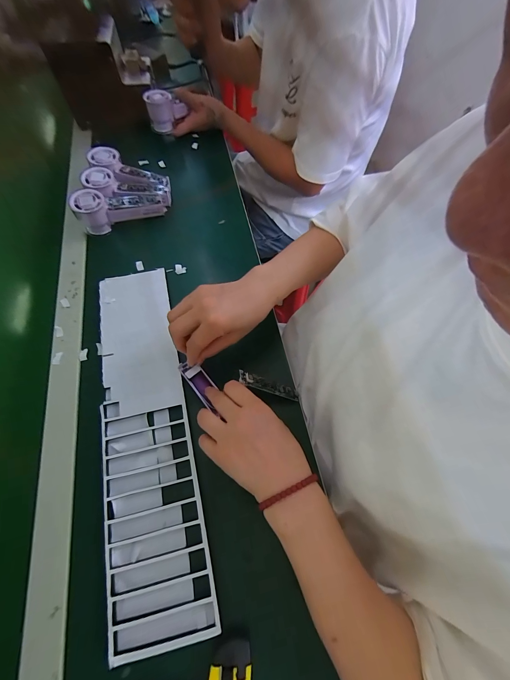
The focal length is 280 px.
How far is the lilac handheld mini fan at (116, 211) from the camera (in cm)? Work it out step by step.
Edge pixels: (68, 201), (167, 211)
Actual size ≈ 18.2 cm
Size in pixels = sqrt((167 - 68)^2 + (211 - 201)^2) = 100 px
Distance = focal length * actual size / size in pixels = 280 * 18.2 / 100 = 51.0 cm
